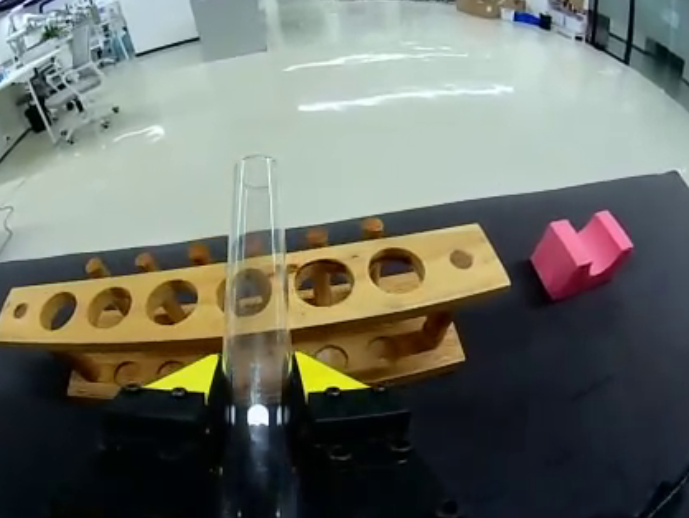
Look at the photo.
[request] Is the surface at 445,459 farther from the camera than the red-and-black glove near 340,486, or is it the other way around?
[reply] I can't tell, because I don't see any red-and-black glove.
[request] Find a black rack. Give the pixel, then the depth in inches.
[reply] I don't see a black rack.
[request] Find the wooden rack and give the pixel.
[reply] 421,352
